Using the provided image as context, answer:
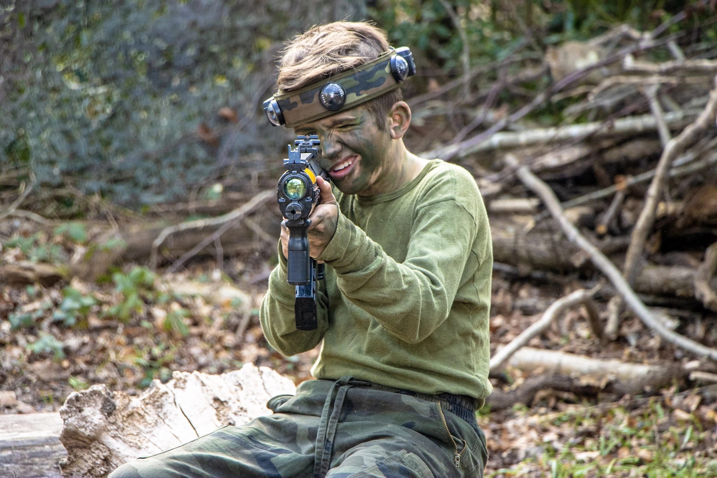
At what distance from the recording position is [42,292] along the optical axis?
1059 centimetres

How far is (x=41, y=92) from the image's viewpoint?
43.3ft

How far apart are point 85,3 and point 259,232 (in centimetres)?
297

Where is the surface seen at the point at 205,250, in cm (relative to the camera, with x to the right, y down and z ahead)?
(-143, 11, 1285)

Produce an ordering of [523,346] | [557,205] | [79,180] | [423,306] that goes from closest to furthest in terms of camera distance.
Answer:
1. [423,306]
2. [523,346]
3. [557,205]
4. [79,180]

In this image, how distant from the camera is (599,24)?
14937 mm

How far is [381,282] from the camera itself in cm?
383

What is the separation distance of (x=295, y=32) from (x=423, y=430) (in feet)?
33.7

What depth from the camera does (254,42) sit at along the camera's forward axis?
1439cm

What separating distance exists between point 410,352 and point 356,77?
0.91 m

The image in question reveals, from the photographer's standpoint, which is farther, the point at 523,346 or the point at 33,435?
the point at 523,346

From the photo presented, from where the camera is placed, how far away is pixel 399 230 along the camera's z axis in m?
4.67

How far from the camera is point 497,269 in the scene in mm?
12102

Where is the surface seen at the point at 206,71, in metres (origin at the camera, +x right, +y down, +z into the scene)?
(-1.58, -1.74, 14.27)

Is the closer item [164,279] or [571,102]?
[164,279]

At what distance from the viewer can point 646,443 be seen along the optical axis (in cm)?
743

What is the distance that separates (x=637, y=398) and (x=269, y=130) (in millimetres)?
7139

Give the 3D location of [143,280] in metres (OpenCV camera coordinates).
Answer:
(-1.72, 0.33, 10.96)

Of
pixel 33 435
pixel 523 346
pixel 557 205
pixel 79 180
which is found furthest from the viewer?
pixel 79 180

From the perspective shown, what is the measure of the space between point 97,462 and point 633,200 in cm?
705

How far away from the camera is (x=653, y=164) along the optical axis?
1182 cm

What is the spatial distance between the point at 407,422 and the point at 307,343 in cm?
82
